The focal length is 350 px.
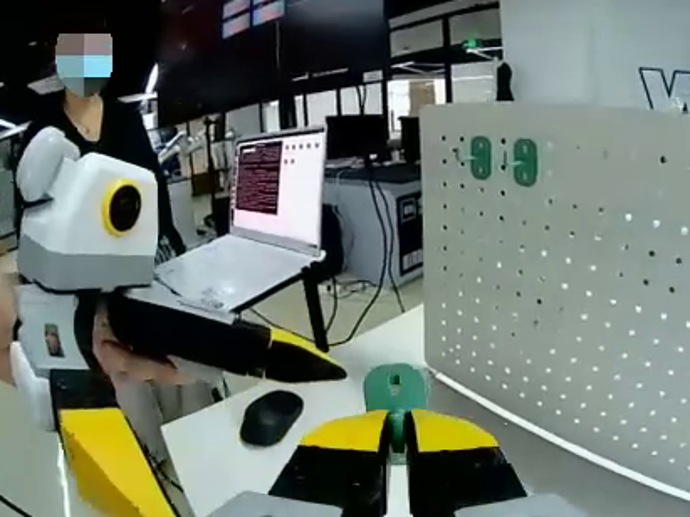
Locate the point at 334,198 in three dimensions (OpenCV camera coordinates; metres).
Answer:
(-0.078, -0.443, 2.630)

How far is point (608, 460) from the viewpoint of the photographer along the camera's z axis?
0.27 meters

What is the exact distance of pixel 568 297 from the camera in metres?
0.29

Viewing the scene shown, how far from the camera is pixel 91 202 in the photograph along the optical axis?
13.1cm

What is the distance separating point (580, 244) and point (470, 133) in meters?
0.16

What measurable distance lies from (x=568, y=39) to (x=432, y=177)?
268.1cm

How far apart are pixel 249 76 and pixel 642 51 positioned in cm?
266.6

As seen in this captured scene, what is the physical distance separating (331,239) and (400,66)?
280.0 centimetres

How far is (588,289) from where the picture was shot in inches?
10.47

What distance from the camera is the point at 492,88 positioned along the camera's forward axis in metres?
3.17

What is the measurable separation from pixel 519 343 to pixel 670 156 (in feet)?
0.82

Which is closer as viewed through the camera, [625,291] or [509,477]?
[509,477]

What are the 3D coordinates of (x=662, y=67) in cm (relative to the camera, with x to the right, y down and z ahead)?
(214.4, -133.0, 143.4)

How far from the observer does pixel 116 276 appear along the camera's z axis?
15.8cm

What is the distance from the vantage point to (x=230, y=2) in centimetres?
54.6

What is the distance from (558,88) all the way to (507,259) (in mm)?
2643

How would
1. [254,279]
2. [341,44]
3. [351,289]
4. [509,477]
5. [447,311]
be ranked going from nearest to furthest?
[509,477], [447,311], [341,44], [254,279], [351,289]

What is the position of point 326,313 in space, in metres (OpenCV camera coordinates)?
(-0.123, 0.356, 2.306)

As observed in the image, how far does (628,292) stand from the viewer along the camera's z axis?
231mm

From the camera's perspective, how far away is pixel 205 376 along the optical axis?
0.657 ft

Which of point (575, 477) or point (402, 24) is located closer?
point (575, 477)

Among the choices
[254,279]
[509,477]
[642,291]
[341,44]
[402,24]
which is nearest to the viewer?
[509,477]

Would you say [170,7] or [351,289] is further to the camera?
[351,289]
